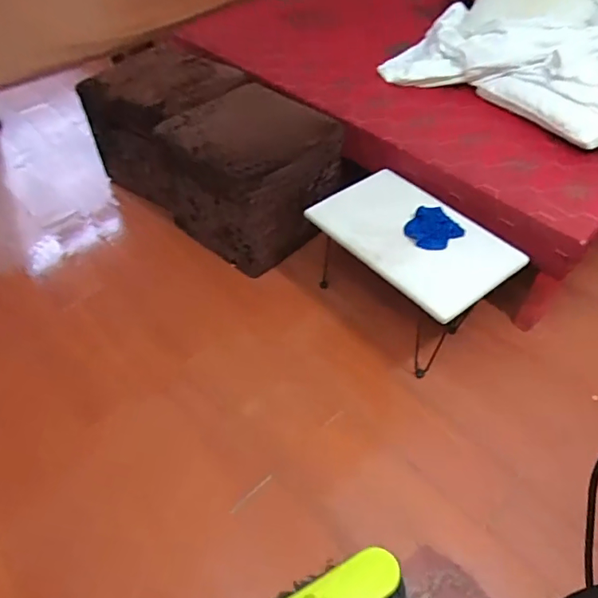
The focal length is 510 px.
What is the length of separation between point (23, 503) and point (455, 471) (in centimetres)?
102.4

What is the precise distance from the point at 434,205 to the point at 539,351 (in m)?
0.516

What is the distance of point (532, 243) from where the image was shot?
48.45 inches

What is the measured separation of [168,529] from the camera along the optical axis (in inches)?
45.25

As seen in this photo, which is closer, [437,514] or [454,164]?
[437,514]

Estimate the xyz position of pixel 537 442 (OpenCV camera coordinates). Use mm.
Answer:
(594, 357, 1277)

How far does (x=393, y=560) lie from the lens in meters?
1.017

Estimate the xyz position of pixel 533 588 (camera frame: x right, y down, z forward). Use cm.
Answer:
(49.1, 60.8, 107.4)

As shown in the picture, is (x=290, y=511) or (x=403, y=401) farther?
(x=403, y=401)

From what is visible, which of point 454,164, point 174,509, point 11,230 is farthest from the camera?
point 11,230

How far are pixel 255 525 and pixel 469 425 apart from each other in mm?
581

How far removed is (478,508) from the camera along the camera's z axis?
3.923 ft

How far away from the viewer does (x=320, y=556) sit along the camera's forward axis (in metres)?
1.113

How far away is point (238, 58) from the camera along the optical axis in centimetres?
197.4

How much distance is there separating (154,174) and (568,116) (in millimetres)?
1195

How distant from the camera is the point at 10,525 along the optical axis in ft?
3.767

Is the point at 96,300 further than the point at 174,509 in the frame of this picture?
Yes

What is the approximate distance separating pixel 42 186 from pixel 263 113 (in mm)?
909

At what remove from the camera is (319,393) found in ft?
4.454

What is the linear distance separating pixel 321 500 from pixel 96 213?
1224 millimetres

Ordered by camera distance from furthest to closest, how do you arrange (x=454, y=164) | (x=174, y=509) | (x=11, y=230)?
(x=11, y=230)
(x=454, y=164)
(x=174, y=509)

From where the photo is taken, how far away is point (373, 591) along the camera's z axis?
0.981 m

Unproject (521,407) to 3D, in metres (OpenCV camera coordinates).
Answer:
(0.577, 0.280, 1.324)
